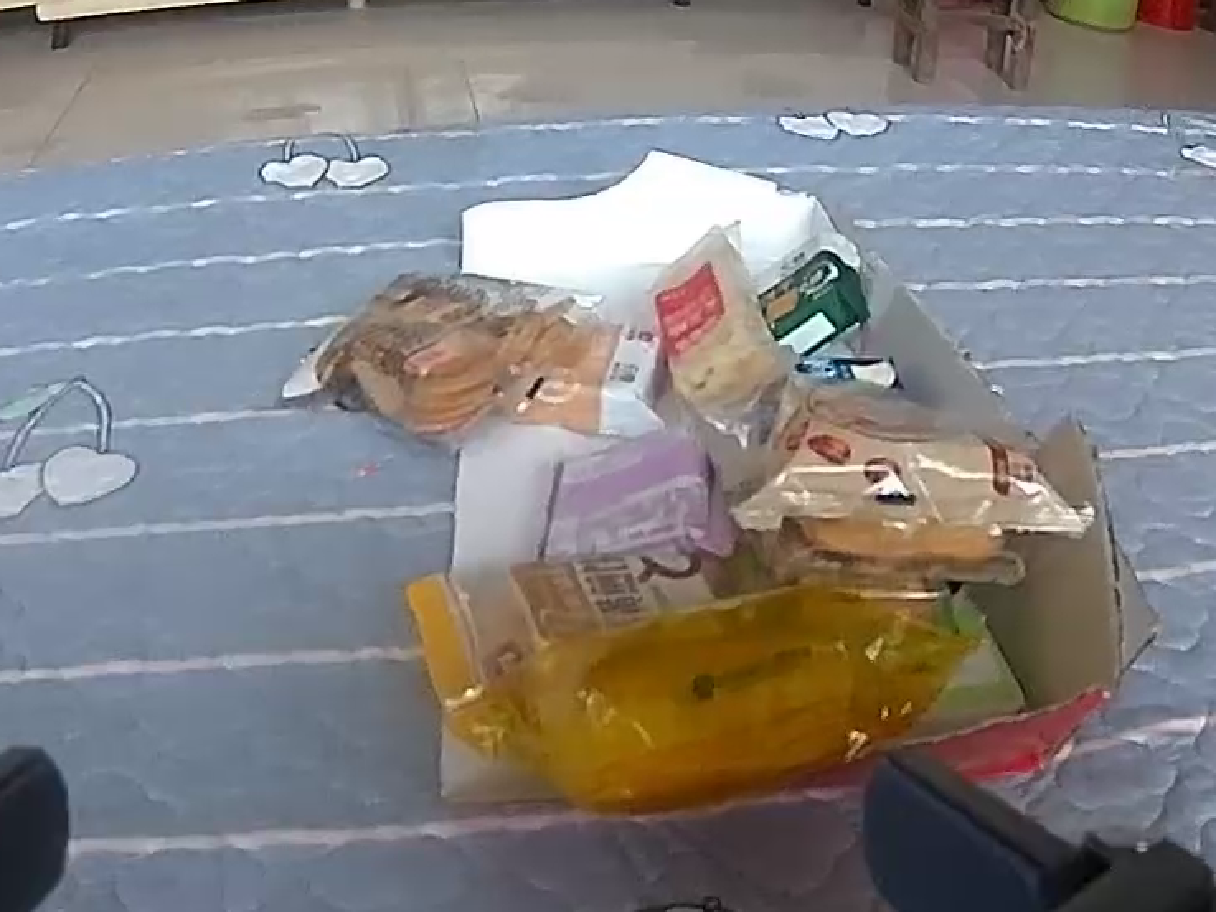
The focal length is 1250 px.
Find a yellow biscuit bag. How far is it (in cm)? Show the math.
Position in the image: (637, 705)
Edges: (691, 806), (693, 605)
Size in the image = sqrt((693 - 691)^2 + (806 - 605)^2) = 201 px
True size: about 4.1 cm
Depth = focal length * true size / size in the image = 1250 * 4.1 / 201 = 25.5 cm
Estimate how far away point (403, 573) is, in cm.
37.8
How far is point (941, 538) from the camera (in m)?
0.285
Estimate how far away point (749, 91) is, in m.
2.147
